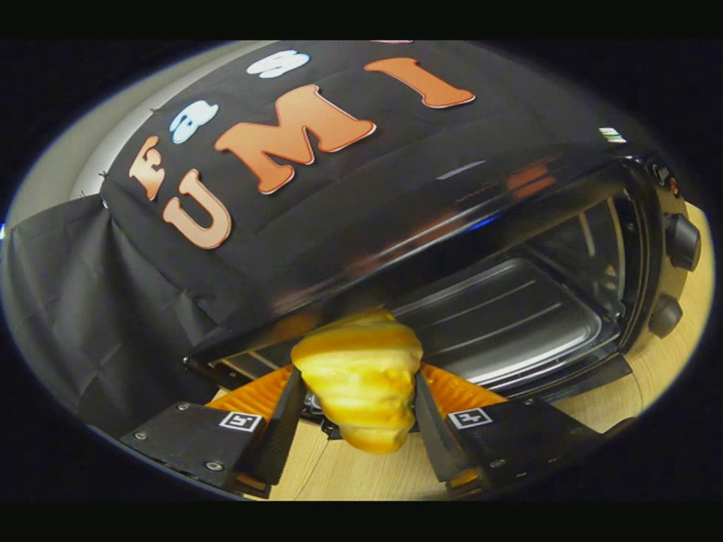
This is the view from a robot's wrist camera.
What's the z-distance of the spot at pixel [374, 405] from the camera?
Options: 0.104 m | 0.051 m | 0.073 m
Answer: 0.104 m
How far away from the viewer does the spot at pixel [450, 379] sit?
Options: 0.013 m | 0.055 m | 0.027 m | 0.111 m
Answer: 0.111 m
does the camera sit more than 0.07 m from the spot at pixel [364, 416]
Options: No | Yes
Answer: Yes
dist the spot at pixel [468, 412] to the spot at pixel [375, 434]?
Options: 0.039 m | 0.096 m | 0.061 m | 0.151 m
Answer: 0.061 m
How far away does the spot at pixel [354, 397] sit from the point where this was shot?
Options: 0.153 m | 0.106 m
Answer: 0.106 m
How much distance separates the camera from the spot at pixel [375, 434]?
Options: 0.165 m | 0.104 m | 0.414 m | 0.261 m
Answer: 0.104 m
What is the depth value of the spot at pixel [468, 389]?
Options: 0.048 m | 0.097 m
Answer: 0.097 m
